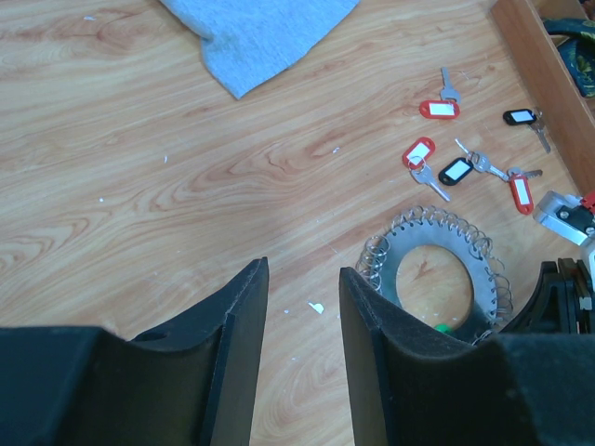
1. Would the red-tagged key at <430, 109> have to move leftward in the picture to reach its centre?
Yes
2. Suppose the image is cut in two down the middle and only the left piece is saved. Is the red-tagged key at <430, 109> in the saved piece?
No
